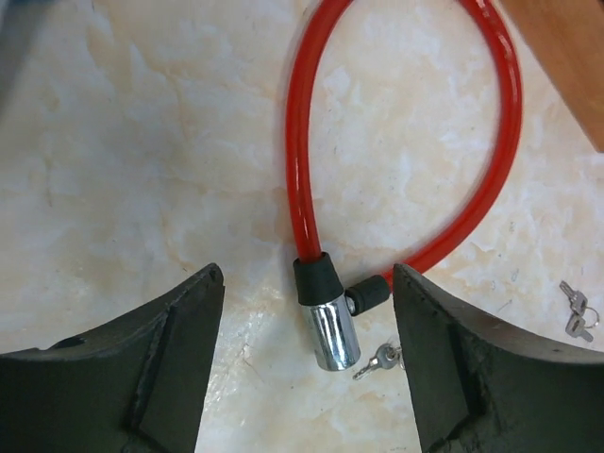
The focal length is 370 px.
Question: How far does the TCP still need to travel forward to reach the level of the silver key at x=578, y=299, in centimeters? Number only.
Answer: 7.6

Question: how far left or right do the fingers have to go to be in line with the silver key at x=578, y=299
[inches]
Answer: 9.2 to the right

